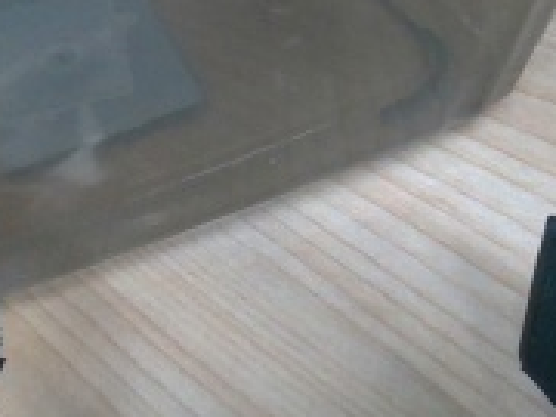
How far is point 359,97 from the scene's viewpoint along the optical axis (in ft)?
0.524

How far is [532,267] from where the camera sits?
0.132 meters

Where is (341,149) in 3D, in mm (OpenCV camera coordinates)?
(13, -13, 150)

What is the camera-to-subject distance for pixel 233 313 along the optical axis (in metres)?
0.126

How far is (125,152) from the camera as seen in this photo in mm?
151

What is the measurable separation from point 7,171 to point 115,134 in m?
0.028

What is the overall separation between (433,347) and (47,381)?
2.74 inches

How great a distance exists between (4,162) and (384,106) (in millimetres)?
92

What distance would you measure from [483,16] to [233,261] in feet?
0.304

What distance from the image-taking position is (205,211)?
0.141 meters

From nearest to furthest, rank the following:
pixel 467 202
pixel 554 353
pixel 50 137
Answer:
pixel 554 353 < pixel 467 202 < pixel 50 137

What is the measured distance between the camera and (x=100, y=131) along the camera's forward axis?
0.164m

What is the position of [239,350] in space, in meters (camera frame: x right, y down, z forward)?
(-0.007, 0.026, 0.122)

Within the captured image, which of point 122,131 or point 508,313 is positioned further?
point 122,131

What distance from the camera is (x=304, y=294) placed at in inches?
5.07

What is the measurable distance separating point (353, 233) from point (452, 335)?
2.7 cm

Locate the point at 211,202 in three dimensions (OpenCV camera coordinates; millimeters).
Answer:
(-14, -1, 142)

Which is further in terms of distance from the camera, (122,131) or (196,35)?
(196,35)

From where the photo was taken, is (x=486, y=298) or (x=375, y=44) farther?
(x=375, y=44)

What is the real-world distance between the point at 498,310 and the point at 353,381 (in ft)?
0.099

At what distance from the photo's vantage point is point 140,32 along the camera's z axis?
188mm

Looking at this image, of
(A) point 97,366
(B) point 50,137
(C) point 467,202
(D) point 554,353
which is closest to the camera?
(D) point 554,353

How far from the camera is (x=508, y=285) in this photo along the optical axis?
0.130m
